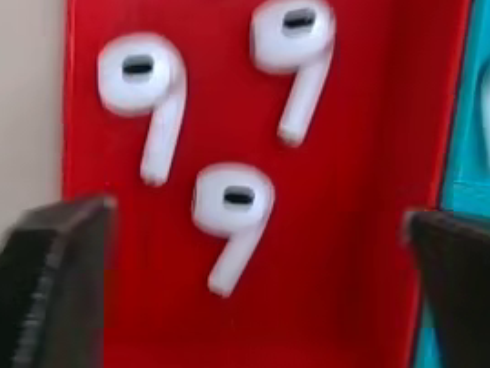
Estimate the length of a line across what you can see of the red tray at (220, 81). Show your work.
Physical size ≈ 7.8 cm
Opposite edges: (67, 78), (455, 88)
Size in pixels = √((455 − 67)² + (88 − 78)²) = 388 px
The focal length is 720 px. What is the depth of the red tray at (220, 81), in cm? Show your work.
Depth = focal length × physical size / size in pixels = 720 × 7.8 / 388 = 14.5 cm
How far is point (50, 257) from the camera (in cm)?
7.8
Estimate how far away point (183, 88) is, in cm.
15.0
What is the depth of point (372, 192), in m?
0.160
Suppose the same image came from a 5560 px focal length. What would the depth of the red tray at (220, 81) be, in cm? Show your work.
Depth = focal length × physical size / size in pixels = 5560 × 7.8 / 388 = 111.8 cm
